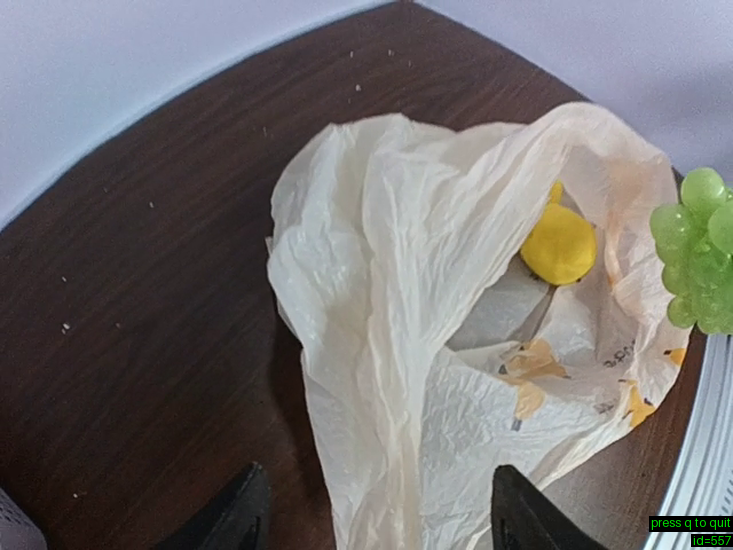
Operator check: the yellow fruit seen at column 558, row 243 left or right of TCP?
Right.
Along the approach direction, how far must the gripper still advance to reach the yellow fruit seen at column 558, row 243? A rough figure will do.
Around 23 cm.
